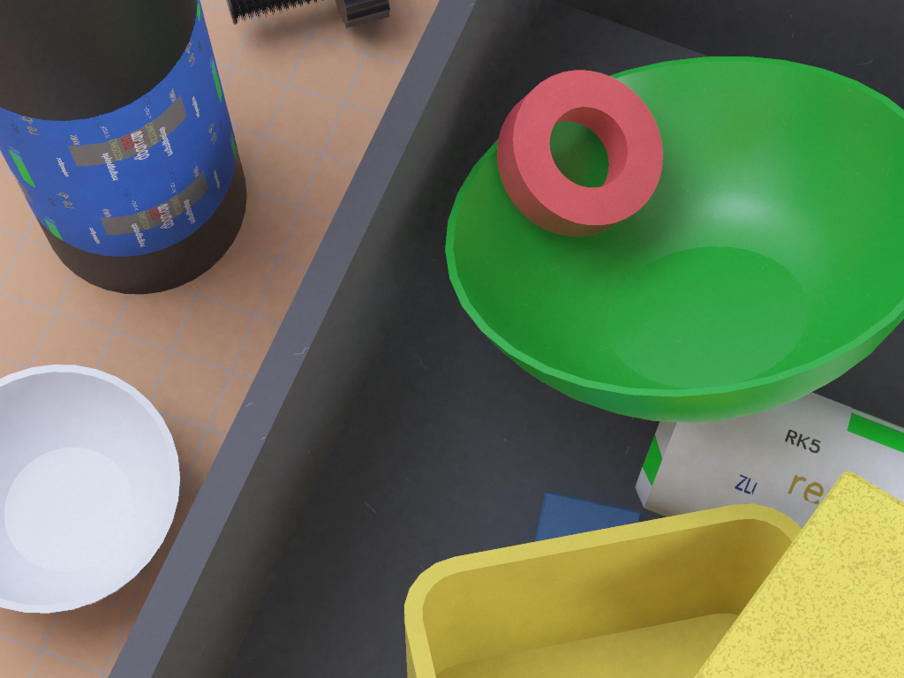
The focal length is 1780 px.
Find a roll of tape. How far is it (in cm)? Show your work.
Position in the image: (620, 139)
Endpoints: (511, 198), (647, 107)
Apparent size = √((647 − 511)² + (198 − 107)²) = 164 px
Actual size ≈ 6.4 cm
Distance from the camera = focal length × actual size / apparent size = 1780 × 6.4 / 164 = 69.5 cm
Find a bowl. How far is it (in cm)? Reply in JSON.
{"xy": [709, 250], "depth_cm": 70.5}
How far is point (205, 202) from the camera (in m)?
0.70
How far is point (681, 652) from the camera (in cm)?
66.7
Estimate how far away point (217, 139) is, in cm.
68.4
